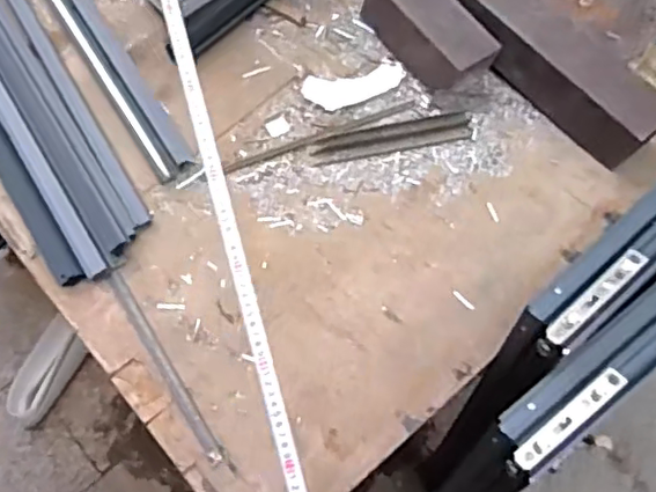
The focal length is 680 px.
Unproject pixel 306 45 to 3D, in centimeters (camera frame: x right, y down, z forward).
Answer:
(-4.1, -30.3, 104.7)

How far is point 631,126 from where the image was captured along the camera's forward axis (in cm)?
97.2

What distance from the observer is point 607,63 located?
99.0 centimetres

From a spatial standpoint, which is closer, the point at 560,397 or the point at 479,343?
the point at 560,397

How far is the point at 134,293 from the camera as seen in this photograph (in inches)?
33.32

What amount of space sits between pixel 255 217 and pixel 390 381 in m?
0.276

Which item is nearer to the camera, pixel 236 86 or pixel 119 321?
pixel 119 321

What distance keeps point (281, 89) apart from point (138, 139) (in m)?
0.226

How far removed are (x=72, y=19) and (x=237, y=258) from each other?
55.4 cm

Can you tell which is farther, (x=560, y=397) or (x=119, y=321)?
(x=119, y=321)

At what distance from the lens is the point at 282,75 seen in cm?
101.9

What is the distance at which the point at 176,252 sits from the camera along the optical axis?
0.883 meters

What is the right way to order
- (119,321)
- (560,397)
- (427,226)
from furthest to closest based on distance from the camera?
(427,226)
(119,321)
(560,397)

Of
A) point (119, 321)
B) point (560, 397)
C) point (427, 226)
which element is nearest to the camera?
point (560, 397)

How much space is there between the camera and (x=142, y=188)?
90.7 centimetres

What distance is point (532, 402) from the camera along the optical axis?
0.718 metres

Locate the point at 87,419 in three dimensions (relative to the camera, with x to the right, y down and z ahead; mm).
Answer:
(-528, 378, 1417)

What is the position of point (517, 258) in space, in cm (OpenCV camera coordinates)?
(23.8, 1.7, 95.1)

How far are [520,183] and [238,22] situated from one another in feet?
1.529

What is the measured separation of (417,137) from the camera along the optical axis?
102.1 centimetres

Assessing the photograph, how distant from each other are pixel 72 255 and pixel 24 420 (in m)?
0.723

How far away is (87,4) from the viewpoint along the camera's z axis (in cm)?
100.1

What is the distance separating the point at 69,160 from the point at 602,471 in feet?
4.296
